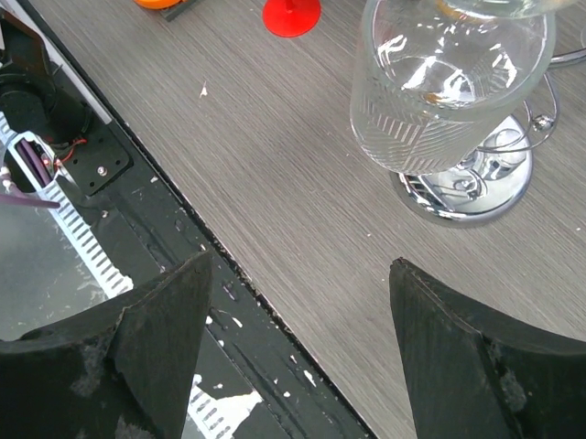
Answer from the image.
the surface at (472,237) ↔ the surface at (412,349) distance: 0.328 m
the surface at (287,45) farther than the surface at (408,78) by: 0.358 m
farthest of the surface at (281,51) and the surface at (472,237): the surface at (281,51)
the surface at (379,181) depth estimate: 0.434 m
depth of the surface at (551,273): 0.386 m
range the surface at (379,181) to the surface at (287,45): 0.211 m
